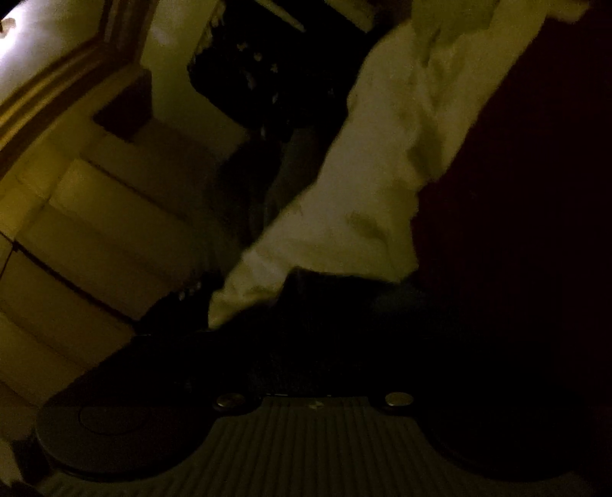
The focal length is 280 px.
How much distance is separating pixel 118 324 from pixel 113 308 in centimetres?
9.1

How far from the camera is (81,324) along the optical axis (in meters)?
1.142

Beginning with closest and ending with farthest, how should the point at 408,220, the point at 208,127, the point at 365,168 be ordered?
the point at 408,220
the point at 365,168
the point at 208,127

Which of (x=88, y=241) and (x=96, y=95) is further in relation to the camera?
(x=96, y=95)

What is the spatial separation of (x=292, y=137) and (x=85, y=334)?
146.7 centimetres

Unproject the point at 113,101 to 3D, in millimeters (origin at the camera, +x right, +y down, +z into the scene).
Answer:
(-1703, -1277, 1774)

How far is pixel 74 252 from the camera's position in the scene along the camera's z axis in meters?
1.232

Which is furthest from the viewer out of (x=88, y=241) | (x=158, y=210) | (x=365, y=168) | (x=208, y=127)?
(x=208, y=127)

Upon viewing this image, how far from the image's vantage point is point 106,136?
5.298 feet

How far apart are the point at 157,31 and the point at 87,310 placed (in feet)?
7.553

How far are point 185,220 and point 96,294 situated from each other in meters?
0.758

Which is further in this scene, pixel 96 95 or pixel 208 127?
pixel 208 127

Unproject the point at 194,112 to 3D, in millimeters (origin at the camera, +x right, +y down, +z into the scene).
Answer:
(-1109, -1285, 2312)

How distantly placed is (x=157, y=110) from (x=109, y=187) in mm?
1435

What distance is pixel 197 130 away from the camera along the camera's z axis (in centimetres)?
248.0

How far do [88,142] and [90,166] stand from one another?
0.836 ft

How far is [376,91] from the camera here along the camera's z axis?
19.73 inches

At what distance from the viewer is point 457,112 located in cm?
23.6

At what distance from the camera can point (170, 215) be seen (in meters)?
1.695

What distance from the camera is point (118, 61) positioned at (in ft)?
5.861

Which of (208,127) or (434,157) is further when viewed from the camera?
(208,127)

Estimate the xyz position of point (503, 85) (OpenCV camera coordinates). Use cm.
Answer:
(14.3, -12.3, 15.2)

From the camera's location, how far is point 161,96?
7.414ft
